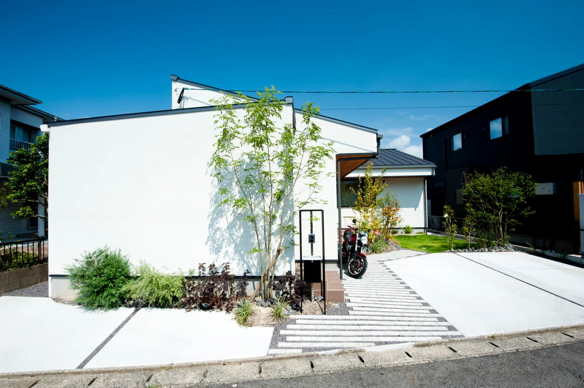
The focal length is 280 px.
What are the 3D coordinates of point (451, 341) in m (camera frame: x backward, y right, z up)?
(-3.47, 1.98, -1.83)

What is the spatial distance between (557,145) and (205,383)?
532 inches

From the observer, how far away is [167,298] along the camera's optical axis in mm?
4410

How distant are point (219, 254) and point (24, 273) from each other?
13.5 ft

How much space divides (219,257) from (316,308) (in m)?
1.86

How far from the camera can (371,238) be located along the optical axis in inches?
352

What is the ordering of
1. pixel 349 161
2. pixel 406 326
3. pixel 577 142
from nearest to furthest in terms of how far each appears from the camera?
pixel 406 326
pixel 349 161
pixel 577 142

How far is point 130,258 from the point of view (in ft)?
16.4

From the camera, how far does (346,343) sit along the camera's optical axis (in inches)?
133

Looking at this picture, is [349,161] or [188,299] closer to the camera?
[188,299]

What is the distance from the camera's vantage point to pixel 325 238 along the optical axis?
5402 millimetres

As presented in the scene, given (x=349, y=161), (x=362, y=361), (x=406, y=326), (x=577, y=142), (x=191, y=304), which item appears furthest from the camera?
(x=577, y=142)

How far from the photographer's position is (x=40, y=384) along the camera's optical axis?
2766 millimetres

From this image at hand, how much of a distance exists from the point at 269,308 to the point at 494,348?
295 cm

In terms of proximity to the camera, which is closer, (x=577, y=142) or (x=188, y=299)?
(x=188, y=299)

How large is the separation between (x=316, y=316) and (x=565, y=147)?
39.2ft

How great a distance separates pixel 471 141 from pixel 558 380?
45.7ft

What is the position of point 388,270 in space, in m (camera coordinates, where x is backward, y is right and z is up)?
(-6.55, 2.25, -1.79)

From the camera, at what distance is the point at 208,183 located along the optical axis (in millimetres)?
4918

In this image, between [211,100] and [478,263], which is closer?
[211,100]

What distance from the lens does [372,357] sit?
3.15 m

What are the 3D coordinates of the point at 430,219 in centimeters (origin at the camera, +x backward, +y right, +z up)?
(-1421, 704, -127)

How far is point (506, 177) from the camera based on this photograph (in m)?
8.44
